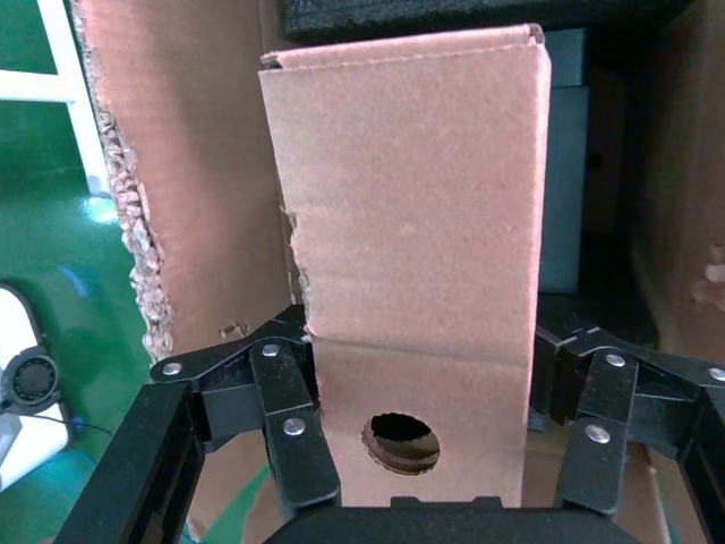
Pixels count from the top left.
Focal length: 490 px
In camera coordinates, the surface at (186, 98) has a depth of 277 mm.
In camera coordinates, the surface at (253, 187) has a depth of 346 mm.
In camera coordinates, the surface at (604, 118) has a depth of 430 mm.
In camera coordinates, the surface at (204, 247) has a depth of 300 mm.
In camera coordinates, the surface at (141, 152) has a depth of 248 mm.
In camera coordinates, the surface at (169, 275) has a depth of 271 mm.
